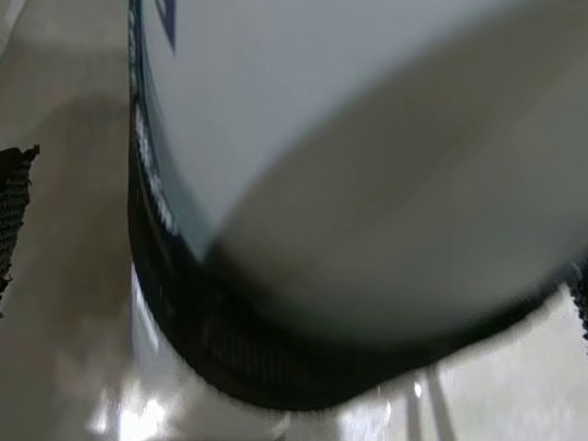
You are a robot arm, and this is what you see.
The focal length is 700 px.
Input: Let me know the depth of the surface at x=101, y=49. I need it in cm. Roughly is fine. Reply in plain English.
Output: The surface at x=101, y=49 lies at roughly 30 centimeters from the camera.
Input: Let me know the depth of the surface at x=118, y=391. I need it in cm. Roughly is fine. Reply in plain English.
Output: The surface at x=118, y=391 lies at roughly 25 centimeters from the camera.
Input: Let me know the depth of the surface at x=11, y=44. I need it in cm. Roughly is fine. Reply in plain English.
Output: The surface at x=11, y=44 lies at roughly 29 centimeters from the camera.
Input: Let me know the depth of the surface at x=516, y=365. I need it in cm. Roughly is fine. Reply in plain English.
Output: The surface at x=516, y=365 lies at roughly 29 centimeters from the camera.
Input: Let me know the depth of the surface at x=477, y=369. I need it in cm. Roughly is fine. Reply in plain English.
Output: The surface at x=477, y=369 lies at roughly 28 centimeters from the camera.
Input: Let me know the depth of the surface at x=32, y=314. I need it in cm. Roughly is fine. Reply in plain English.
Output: The surface at x=32, y=314 lies at roughly 26 centimeters from the camera.
